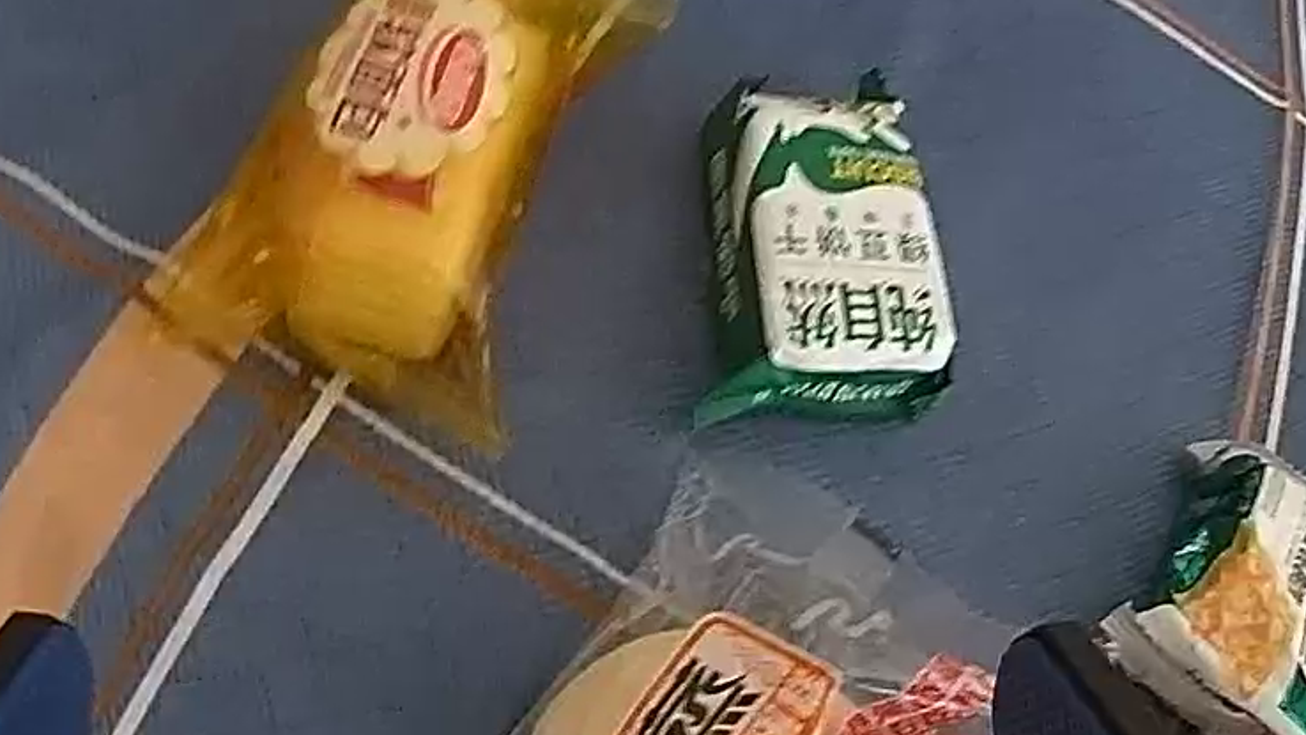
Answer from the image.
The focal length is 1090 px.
**Question:** Imagine someone sliding the yellow bread packet @ x=372, y=204 over to the cracker packet @ x=1246, y=636. Right or left, in the image? Return JSON.
**Answer:** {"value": "right"}

**Question:** To reach the yellow bread packet @ x=372, y=204 in this image, which way should the cracker packet @ x=1246, y=636 go vertically? Return JSON.
**Answer:** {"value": "up"}

**Question:** Measured against the yellow bread packet @ x=372, y=204, does the green biscuit packet @ x=834, y=316 sit left or right in the frame? Return JSON.
**Answer:** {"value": "right"}

**Question:** With fingers that open to 0.032 m, is the green biscuit packet @ x=834, y=316 too wide for the gripper to close around it? Return JSON.
**Answer:** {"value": true}

**Question:** Vertically in the image, from the cracker packet @ x=1246, y=636 to the green biscuit packet @ x=834, y=316: up or down? Return JSON.
**Answer:** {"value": "up"}

